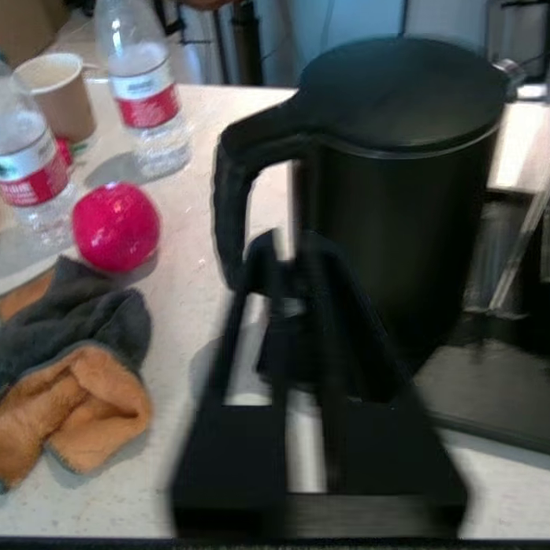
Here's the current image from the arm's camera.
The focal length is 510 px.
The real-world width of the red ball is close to 74 mm.
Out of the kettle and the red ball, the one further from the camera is the red ball.
